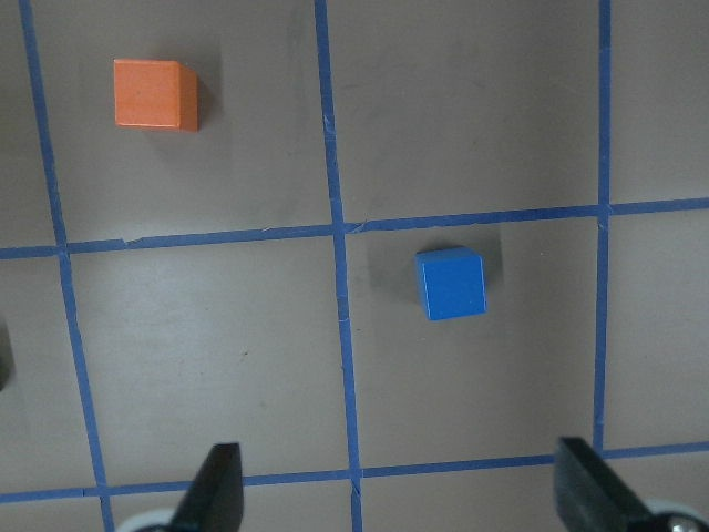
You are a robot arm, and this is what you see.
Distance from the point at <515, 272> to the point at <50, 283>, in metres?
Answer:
0.417 m
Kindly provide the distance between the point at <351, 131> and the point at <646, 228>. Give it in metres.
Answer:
0.276 m
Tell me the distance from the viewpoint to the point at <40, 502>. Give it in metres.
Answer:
0.497 m
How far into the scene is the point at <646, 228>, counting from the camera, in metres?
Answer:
0.459 m
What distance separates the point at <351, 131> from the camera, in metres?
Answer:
0.440 m
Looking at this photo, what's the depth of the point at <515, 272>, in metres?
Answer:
0.464 m
